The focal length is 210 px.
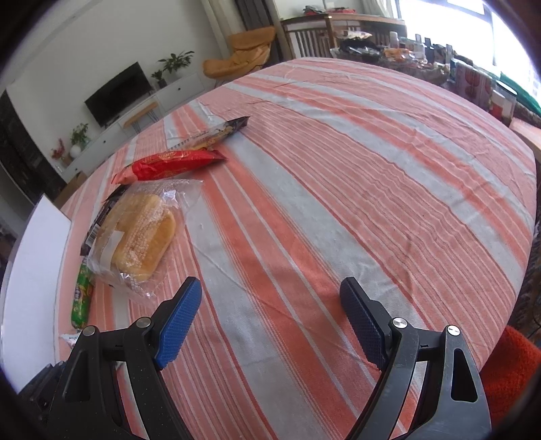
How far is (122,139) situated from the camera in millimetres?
2085

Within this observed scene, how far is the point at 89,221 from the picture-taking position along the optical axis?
27.9 cm

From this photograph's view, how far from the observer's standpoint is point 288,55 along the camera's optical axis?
1845mm

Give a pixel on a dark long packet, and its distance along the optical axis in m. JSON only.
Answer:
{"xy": [216, 133], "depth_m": 0.251}

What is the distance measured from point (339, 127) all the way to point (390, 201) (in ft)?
0.405

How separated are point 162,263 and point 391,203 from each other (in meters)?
0.202

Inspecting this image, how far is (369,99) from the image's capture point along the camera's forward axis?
0.822 feet

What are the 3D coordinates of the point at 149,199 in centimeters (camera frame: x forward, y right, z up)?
(15.6, -10.0, 2.0)

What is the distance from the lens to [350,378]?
0.281 ft

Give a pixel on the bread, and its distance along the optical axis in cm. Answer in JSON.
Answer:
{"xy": [138, 235], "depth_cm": 14.0}

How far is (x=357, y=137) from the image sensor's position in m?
0.201

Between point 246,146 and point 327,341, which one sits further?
point 246,146

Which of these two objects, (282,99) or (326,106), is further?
(282,99)

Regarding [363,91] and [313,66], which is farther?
[313,66]

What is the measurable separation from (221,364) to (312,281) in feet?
0.268

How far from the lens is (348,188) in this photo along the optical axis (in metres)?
0.164

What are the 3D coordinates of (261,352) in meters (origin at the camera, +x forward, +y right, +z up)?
(0.110, -0.004, -0.078)

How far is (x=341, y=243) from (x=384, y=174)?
8.2 centimetres

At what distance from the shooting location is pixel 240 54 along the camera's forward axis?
169.7 cm
